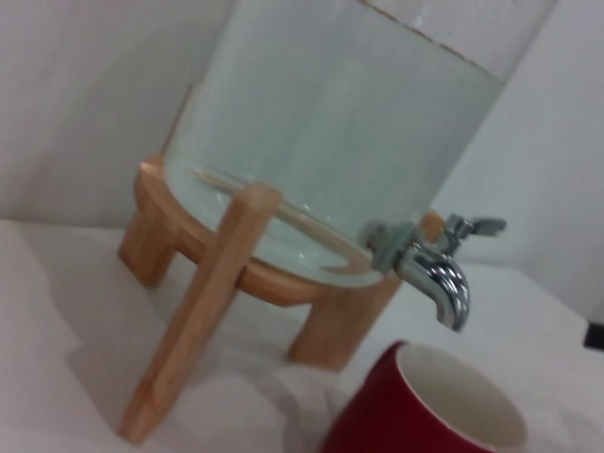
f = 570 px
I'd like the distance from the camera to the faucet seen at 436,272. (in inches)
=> 11.1 inches
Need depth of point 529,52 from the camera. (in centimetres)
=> 58.7 centimetres
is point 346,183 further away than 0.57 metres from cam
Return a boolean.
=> false
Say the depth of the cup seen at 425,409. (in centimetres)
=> 25.8 centimetres
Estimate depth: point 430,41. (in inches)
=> 9.6 inches
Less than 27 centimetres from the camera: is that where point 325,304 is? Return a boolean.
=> false
